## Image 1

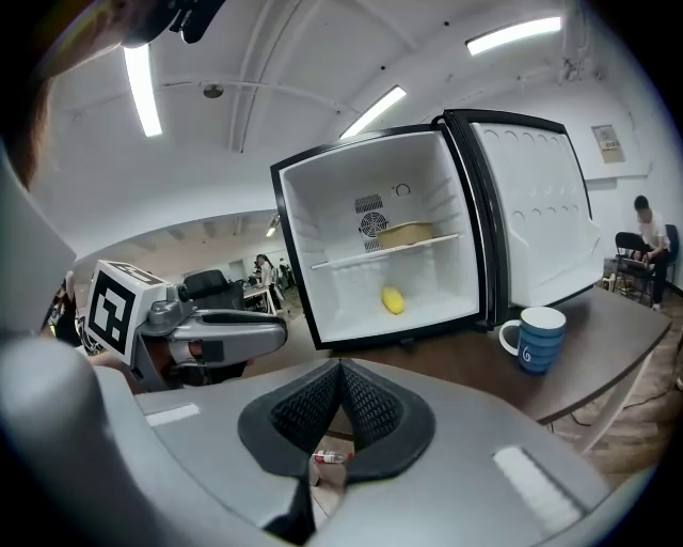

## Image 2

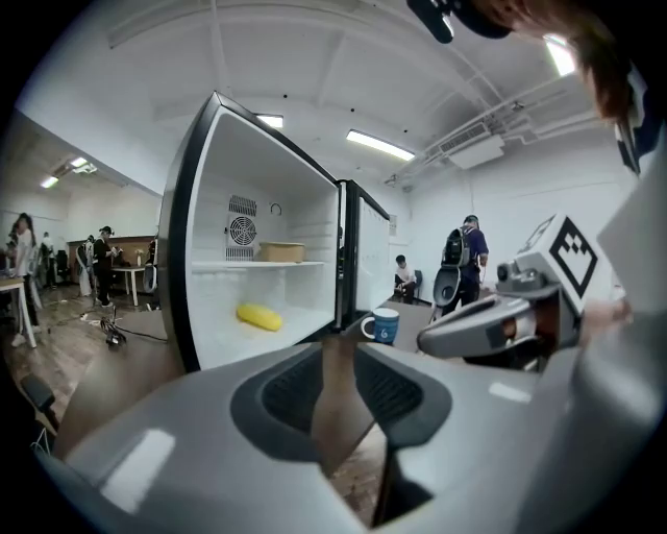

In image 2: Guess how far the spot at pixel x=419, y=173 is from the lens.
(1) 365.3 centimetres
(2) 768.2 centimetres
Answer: (1) 365.3 centimetres
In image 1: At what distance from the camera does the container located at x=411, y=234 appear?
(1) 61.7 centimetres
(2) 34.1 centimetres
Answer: (2) 34.1 centimetres
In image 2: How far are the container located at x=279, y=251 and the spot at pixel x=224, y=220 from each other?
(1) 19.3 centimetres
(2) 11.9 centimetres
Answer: (1) 19.3 centimetres
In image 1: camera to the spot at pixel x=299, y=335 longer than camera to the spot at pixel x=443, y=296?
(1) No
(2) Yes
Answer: (2) Yes
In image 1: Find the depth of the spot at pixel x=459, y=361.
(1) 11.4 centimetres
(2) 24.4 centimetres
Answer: (2) 24.4 centimetres
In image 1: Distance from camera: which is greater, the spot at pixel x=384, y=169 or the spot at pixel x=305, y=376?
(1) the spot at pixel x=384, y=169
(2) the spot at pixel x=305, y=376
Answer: (1) the spot at pixel x=384, y=169
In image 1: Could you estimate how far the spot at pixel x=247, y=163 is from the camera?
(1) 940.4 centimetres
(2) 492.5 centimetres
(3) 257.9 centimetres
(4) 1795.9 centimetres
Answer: (3) 257.9 centimetres
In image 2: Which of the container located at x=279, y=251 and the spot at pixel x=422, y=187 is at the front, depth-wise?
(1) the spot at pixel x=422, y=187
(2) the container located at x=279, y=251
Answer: (2) the container located at x=279, y=251
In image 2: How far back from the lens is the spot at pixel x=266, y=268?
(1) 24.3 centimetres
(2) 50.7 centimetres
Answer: (2) 50.7 centimetres
